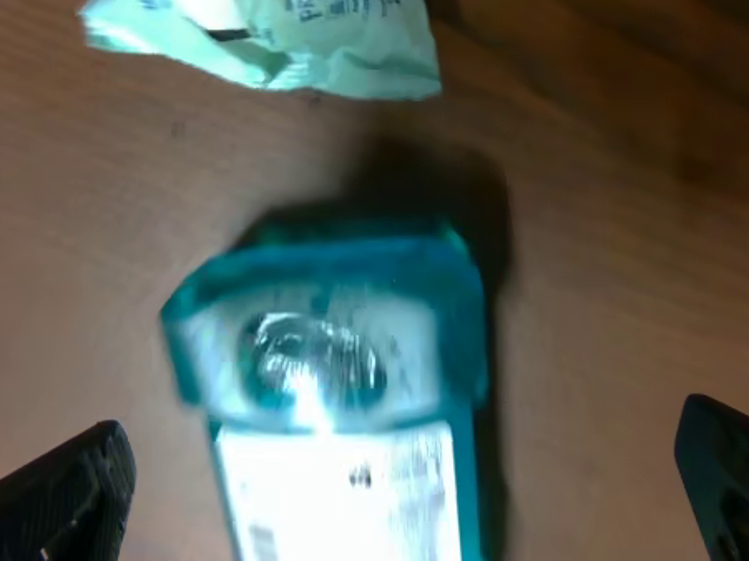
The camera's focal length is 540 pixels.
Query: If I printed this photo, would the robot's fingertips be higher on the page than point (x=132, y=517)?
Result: yes
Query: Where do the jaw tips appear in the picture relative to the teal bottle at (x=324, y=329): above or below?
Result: below
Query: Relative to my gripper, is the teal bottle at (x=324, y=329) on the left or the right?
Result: left
